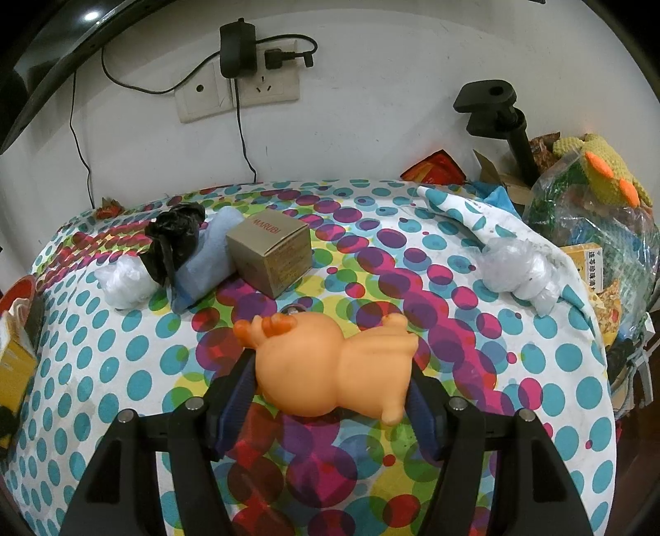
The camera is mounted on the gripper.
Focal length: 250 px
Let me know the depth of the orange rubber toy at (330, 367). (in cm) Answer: 9.4 cm
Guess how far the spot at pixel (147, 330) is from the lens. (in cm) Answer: 16.5 cm
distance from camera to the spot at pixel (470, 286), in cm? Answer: 17.9 cm
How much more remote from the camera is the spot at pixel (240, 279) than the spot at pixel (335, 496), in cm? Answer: 10.9 cm
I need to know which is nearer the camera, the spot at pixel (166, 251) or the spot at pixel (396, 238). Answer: the spot at pixel (166, 251)
